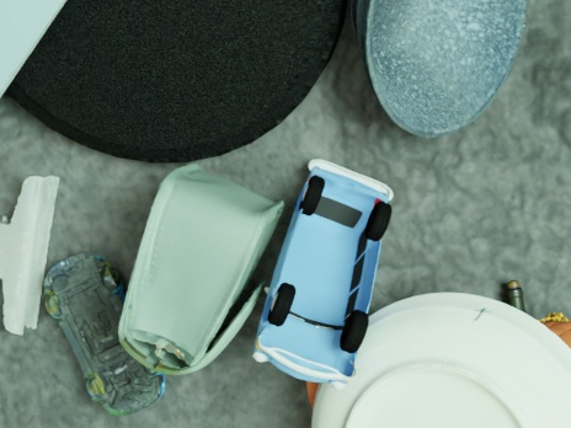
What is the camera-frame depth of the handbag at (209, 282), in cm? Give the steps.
Opposite edges: (224, 177), (164, 374)
True span across the view ~ 11.9 cm
Span in the image = sqrt((224 - 164)**2 + (374 - 177)**2) = 206 px
Focal length ~ 1130 px
Distance = focal length * true span / span in the image = 1130 * 11.9 / 206 = 65.3 cm
